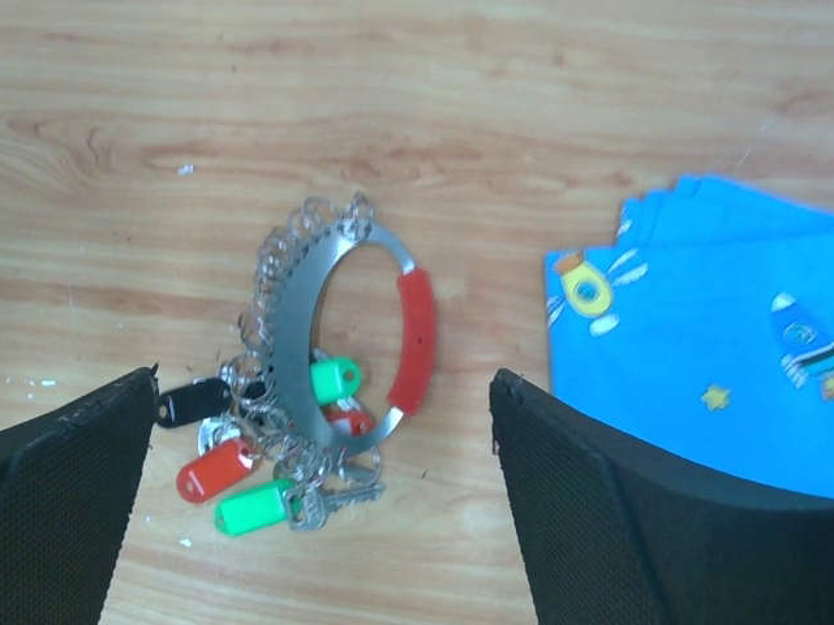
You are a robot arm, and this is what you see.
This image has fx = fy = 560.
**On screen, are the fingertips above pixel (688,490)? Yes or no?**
Yes.

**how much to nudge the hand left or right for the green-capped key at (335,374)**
0.001 m to the right or so.

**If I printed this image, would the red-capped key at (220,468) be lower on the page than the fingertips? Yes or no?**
Yes.

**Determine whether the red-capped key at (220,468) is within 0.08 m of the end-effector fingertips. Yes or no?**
no

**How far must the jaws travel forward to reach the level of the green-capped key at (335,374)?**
That'd be 0.086 m.

